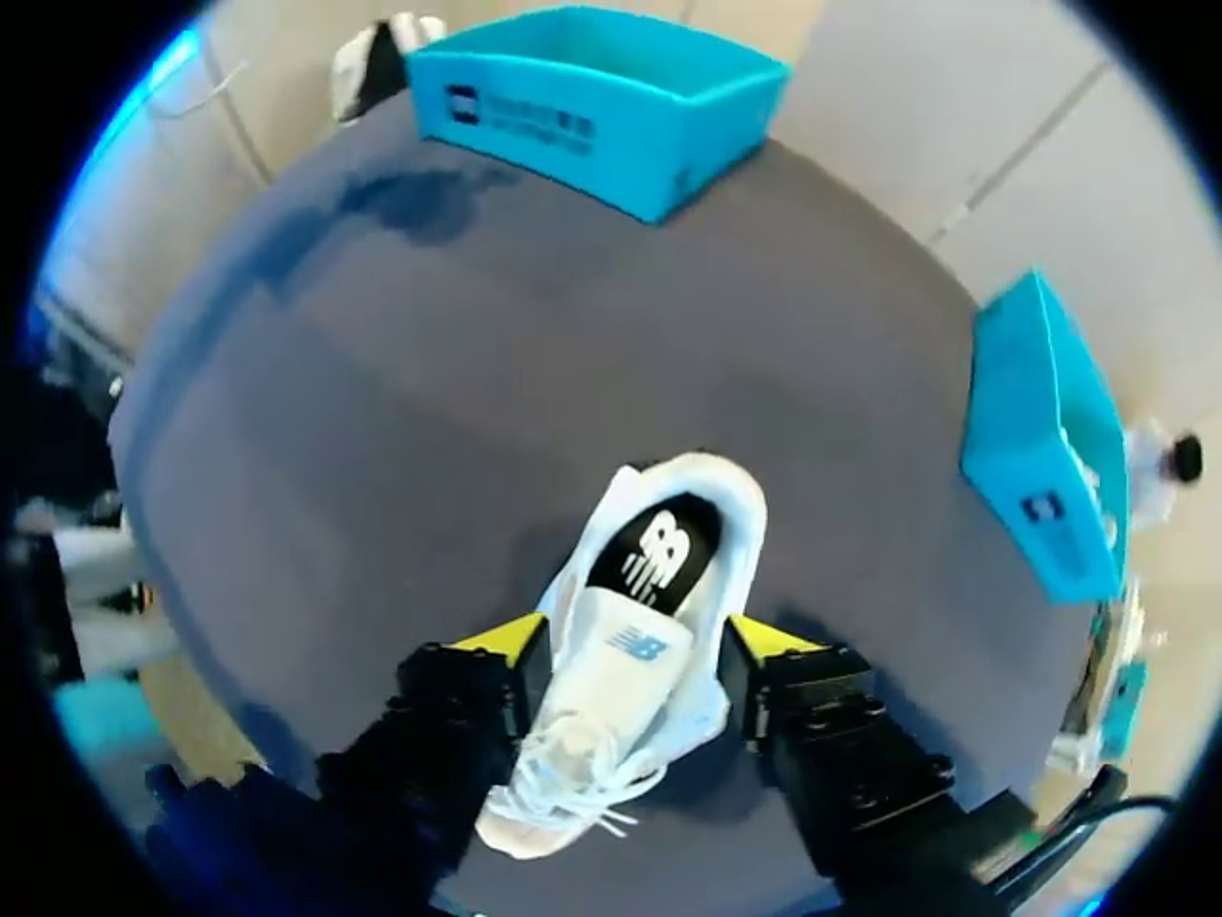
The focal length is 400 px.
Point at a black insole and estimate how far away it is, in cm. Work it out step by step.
Location: (655, 558)
Edge pixels: (624, 527), (700, 575)
Size in the image = sqrt((700 - 624)**2 + (575 - 527)**2) = 90 px
Physical size ~ 4.5 cm
Depth = focal length * physical size / size in the image = 400 * 4.5 / 90 = 20.0 cm
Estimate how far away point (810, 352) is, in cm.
33.1
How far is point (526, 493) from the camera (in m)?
0.268
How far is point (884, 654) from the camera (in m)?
0.281
